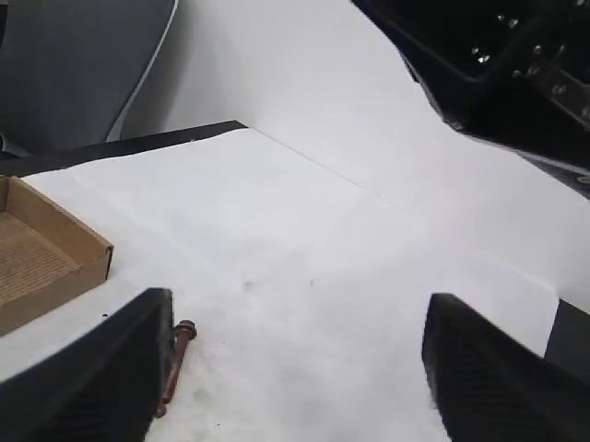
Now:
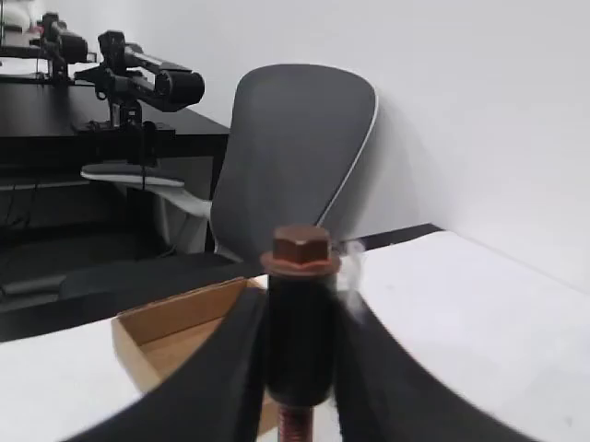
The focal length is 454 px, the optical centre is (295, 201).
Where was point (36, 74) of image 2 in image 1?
out of view
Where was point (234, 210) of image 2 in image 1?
[22, 99]
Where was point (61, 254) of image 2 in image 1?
out of view
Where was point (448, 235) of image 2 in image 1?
[249, 132]
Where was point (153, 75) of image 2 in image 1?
out of view
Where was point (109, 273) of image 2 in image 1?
out of view
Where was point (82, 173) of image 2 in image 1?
out of view
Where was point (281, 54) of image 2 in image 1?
out of view
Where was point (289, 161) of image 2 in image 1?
[84, 45]
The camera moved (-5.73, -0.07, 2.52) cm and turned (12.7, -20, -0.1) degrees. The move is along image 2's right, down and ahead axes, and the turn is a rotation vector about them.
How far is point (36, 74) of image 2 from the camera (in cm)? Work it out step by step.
In image 1: out of view, so can't triangulate
Estimated depth ≈ 181.4 cm
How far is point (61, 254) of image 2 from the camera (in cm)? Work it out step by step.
In image 1: out of view, so can't triangulate
Estimated depth ≈ 191.8 cm
